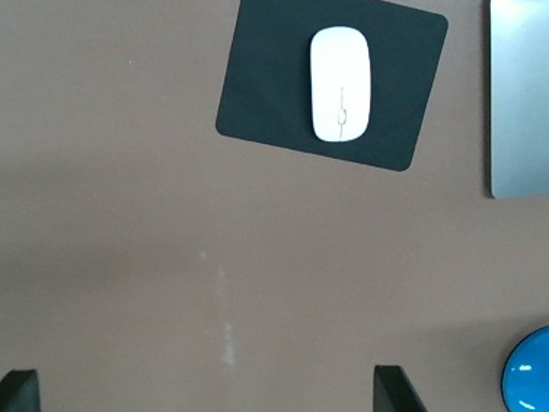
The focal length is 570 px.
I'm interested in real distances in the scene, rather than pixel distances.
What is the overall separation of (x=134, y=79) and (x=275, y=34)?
0.146 m

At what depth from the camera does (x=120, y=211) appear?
57.7 centimetres

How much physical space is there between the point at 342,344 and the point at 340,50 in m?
0.323

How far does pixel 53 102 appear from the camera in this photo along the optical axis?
539 mm

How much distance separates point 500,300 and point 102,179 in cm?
45.6

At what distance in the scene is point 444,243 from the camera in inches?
24.73

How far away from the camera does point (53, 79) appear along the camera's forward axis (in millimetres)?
533

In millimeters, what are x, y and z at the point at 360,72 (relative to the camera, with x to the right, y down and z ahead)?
(84, -132, 552)

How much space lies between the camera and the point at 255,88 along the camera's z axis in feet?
1.833

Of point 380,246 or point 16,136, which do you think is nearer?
point 16,136

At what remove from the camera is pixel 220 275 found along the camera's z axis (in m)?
0.608

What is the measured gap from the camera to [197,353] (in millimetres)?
630

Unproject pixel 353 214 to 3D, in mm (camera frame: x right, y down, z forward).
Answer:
(83, 9, 607)

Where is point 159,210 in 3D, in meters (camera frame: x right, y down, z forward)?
(-0.119, 0.004, 0.581)

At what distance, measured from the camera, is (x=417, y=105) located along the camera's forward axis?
58.3 centimetres

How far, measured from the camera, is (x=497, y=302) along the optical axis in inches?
25.78

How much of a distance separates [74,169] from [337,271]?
296mm

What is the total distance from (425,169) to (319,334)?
0.214m

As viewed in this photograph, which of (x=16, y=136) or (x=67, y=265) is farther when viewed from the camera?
(x=67, y=265)

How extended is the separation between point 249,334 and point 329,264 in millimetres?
117
